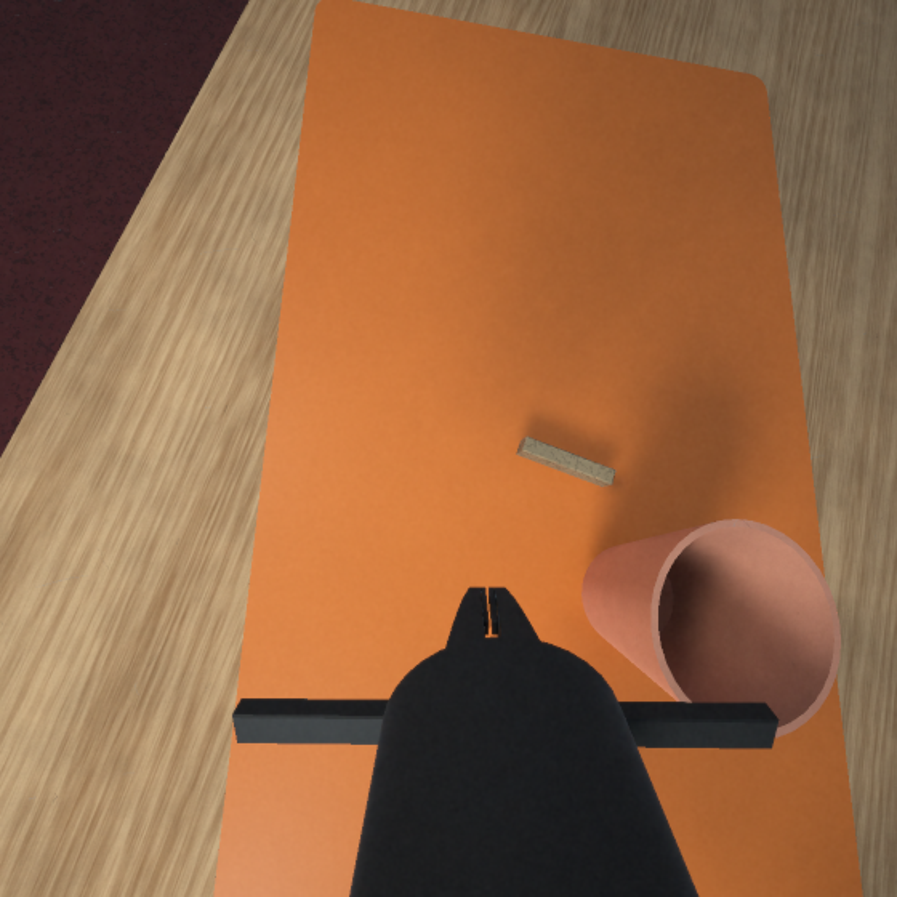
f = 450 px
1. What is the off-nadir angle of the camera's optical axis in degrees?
about 13°
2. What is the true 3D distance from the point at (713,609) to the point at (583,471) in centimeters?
about 9.5 centimetres
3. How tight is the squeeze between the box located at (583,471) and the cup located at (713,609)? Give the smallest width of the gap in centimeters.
about 3.3 centimetres
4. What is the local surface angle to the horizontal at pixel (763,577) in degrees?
about 82°
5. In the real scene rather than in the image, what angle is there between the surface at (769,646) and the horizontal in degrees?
about 82°
